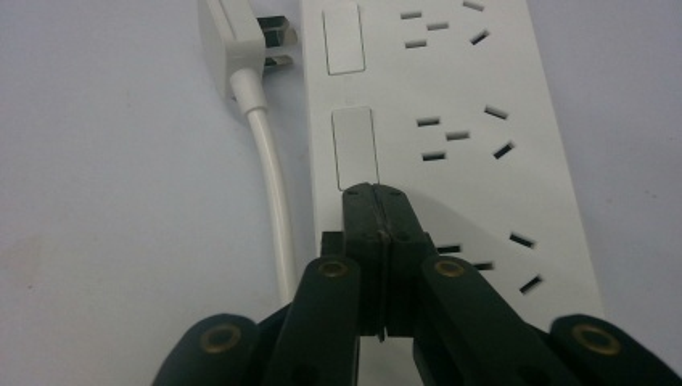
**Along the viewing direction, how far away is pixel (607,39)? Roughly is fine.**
15 cm

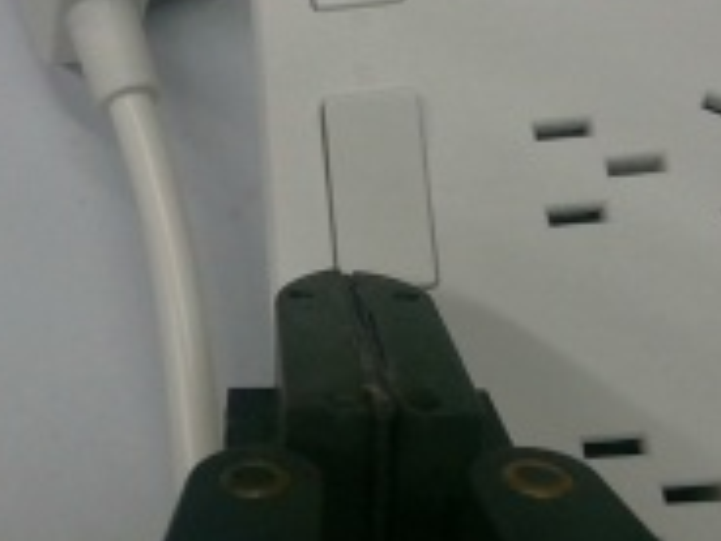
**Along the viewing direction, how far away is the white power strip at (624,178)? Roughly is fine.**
12 cm

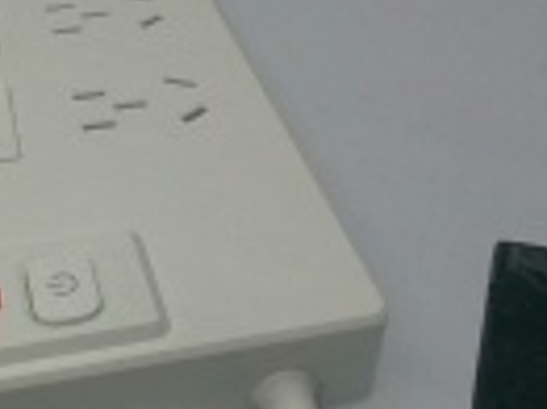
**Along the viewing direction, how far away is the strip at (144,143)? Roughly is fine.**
21 cm

